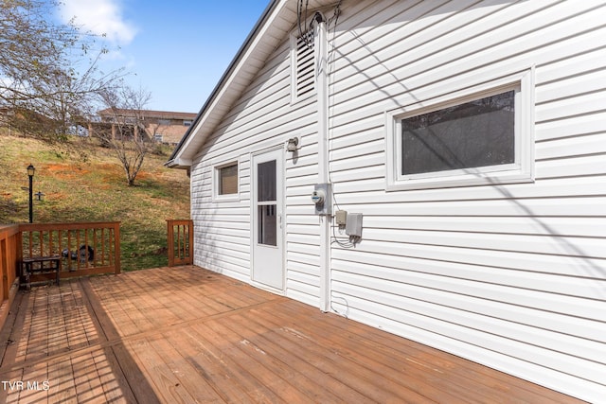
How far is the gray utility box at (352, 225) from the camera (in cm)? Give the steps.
Opposite edges: (354, 212), (354, 237)
True size ≈ 25.7 cm
Size in the image = 237 - 212 = 25 px
Focal length ≈ 300 px
Depth = focal length × true size / size in the image = 300 × 25.7 / 25 = 308.4 cm
